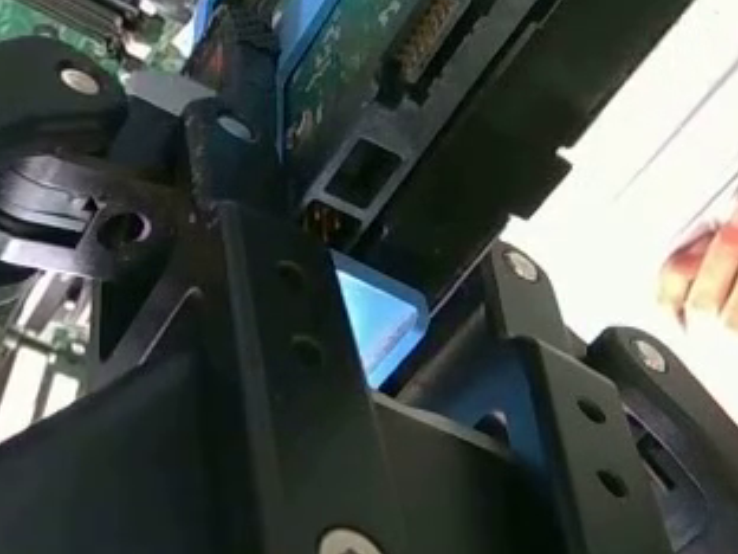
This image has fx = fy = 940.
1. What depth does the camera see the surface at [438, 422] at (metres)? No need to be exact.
Its depth is about 0.10 metres.
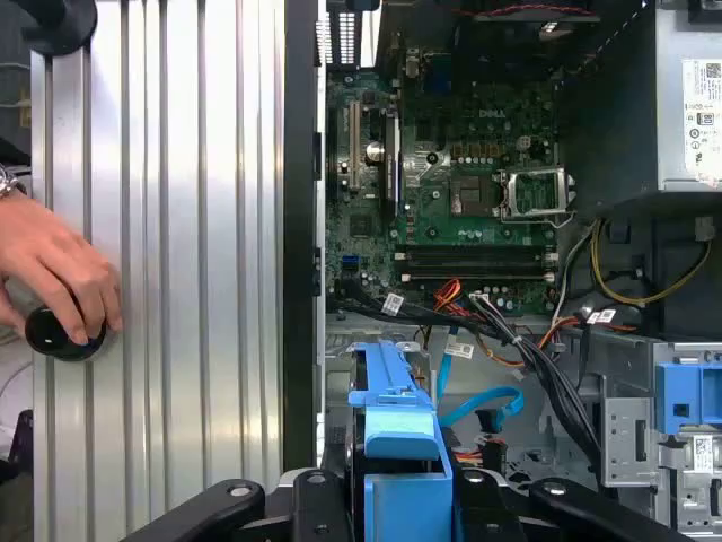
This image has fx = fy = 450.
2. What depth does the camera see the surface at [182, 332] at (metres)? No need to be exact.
Its depth is about 0.46 metres.
